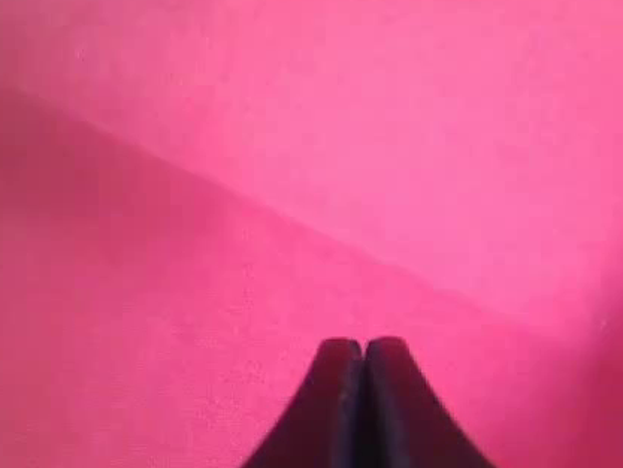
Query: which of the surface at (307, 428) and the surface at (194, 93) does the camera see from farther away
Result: the surface at (194, 93)
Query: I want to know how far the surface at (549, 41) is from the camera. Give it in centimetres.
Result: ~14.5 centimetres
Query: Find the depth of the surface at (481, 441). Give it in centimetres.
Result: ~16.7 centimetres
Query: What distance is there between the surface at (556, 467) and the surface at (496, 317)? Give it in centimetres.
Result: ~3.8 centimetres
